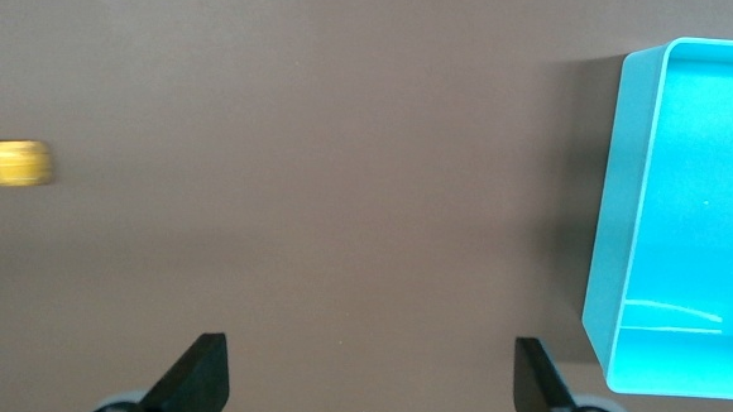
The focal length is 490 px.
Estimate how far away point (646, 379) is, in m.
0.46
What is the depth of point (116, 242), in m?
0.53
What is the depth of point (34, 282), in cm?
54.3
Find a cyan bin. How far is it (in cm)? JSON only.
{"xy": [708, 182], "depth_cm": 51.4}
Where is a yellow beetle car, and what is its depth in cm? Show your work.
Pixel: (23, 164)
Endpoints: (27, 140), (27, 186)
Size in the image = 186 - 140 = 46 px
Real size ~ 4.8 cm
Distance = focal length * real size / size in the image = 490 * 4.8 / 46 = 51.1 cm
